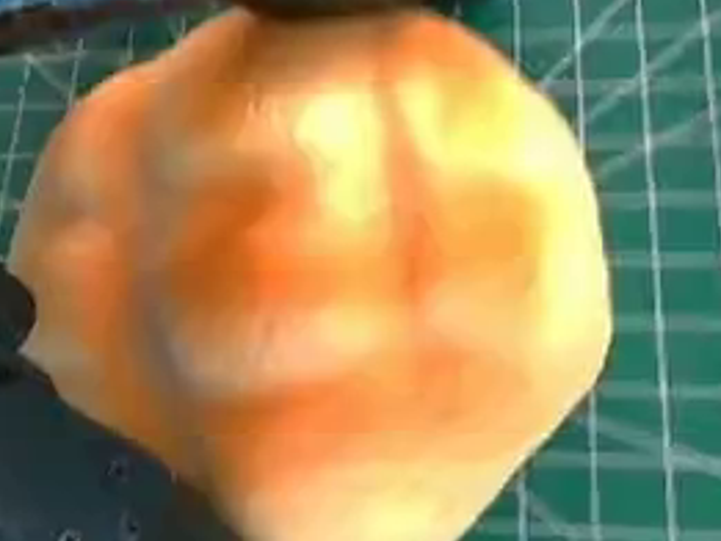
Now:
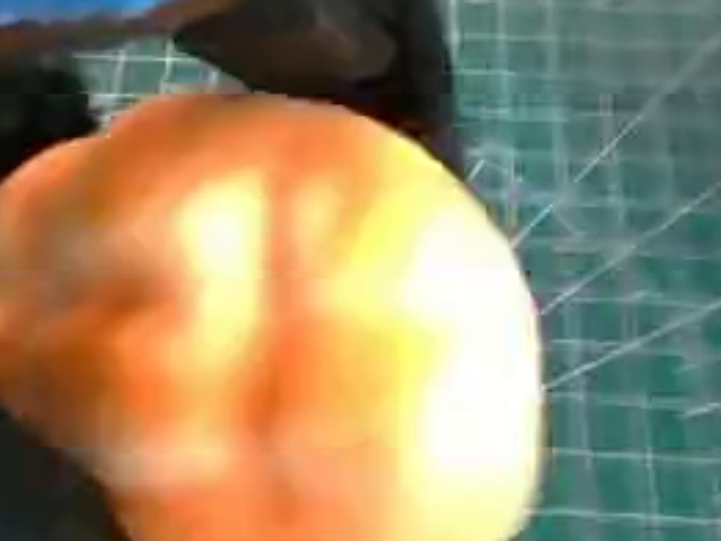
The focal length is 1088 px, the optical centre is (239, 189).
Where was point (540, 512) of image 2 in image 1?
[671, 267]
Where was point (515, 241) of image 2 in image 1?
out of view
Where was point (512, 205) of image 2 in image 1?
out of view
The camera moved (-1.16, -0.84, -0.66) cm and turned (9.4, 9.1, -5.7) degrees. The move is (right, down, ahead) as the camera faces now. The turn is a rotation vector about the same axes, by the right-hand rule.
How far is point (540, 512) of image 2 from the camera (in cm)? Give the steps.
Match in image 1: (671, 267)
Lens distortion: small
With the camera's turn undone = (671, 267) rotated by (-9.4, -9.1, 5.7) degrees = (472, 476)
Disparity in x = 472 − 540 = -68 px
Pixels from centre = 472 − 239 = 233 px
Depth = (focal length × move right − pixels from centre × move ahead) ÷ disparity = (1088 × (-1.16) − 233 × (-0.66)) ÷ (-68) = (-1262.08 − (-153.78)) ÷ (-68) = -1108.3 ÷ (-68) = 16.3 cm
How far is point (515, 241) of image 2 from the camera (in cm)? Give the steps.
Match in image 1: out of view, so can't triangulate
Depth ≈ 19.3 cm
